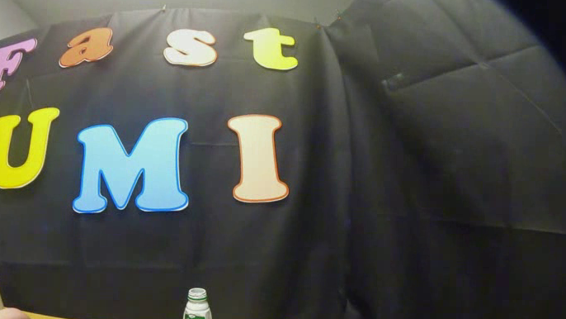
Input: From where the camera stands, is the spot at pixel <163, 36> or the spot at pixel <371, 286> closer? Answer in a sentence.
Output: In the comparison between the spot at pixel <163, 36> and the spot at pixel <371, 286>, the closer to the camera is the spot at pixel <371, 286>.
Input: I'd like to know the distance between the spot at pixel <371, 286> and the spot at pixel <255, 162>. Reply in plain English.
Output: Straight-line distance, the spot at pixel <371, 286> to the spot at pixel <255, 162>: 538 millimetres.
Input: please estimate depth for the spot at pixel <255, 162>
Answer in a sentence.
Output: The camera is separated from the spot at pixel <255, 162> by 773 millimetres.
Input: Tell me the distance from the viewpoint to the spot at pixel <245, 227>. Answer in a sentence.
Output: From the lens, the spot at pixel <245, 227> is about 711 millimetres away.
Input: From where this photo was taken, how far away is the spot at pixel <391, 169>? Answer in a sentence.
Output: From where the picture was taken, the spot at pixel <391, 169> is about 735 millimetres away.
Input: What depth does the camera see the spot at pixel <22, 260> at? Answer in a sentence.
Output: The z-distance from the camera to the spot at pixel <22, 260> is 463 millimetres.
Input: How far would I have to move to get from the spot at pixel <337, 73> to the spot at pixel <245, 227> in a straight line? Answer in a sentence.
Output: Measured point to point, the spot at pixel <337, 73> and the spot at pixel <245, 227> are 688 millimetres apart.
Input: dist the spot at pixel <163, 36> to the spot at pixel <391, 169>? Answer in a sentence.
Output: The spot at pixel <391, 169> lies at a distance from the spot at pixel <163, 36> of about 883 millimetres.
